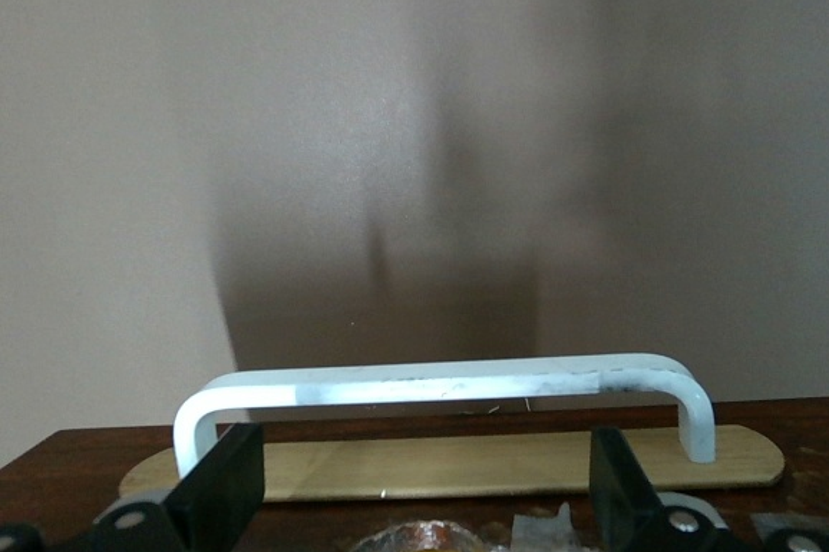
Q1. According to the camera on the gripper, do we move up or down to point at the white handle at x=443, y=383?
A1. up

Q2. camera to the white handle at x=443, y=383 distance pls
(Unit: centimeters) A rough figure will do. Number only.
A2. 17

